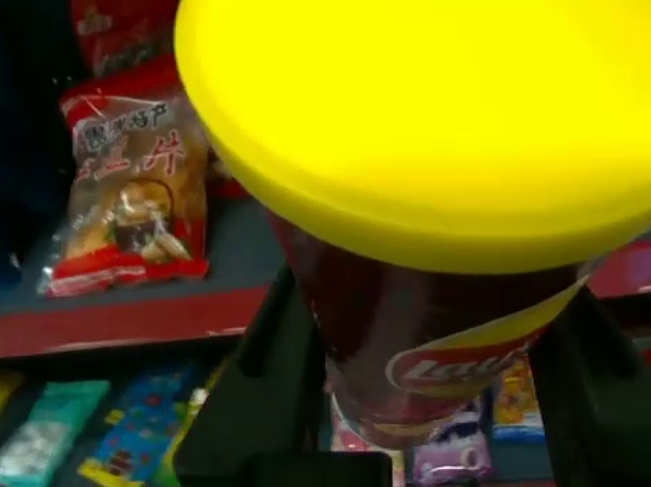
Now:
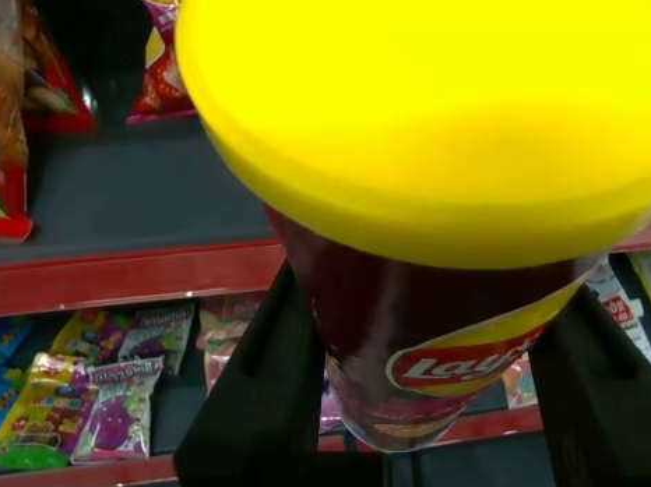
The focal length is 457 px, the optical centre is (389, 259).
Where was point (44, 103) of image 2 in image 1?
[219, 174]
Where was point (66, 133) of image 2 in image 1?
[232, 196]
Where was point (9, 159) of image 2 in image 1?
[195, 216]
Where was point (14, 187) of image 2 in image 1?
[197, 237]
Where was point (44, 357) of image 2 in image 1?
[200, 393]
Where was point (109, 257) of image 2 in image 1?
[264, 289]
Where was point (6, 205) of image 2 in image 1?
[191, 250]
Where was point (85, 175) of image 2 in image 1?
[246, 226]
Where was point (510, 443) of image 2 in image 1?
out of view
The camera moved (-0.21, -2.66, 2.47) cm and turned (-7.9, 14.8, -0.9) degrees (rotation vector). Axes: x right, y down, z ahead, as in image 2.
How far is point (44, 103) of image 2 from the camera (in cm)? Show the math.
Same point in image 1: (219, 174)
Lens distortion: small
With the camera's turn undone = (219, 174) rotated by (7.9, -14.8, 0.9) degrees = (58, 84)
Shift in y = 84 - 103 = -19 px
Pixels from centre = 84 - 259 = -175 px
Depth = (focal length * move down - pixels from centre * move ahead) / shift = (457 * (-2.66) - (-175) * 2.47) / (-19) = (-1215.62 - (-432.25)) / (-19) = -783.37 / (-19) = 41.2 cm
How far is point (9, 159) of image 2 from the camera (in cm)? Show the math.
Same point in image 1: (195, 216)
Lens distortion: small
With the camera's turn undone = (195, 216) rotated by (7.9, -14.8, 0.9) degrees = (28, 133)
Shift in y = 133 - 159 = -26 px
Pixels from centre = 133 - 259 = -126 px
Depth = (focal length * move down - pixels from centre * move ahead) / shift = (457 * (-2.66) - (-126) * 2.47) / (-26) = (-1215.62 - (-311.22)) / (-26) = -904.4 / (-26) = 34.8 cm
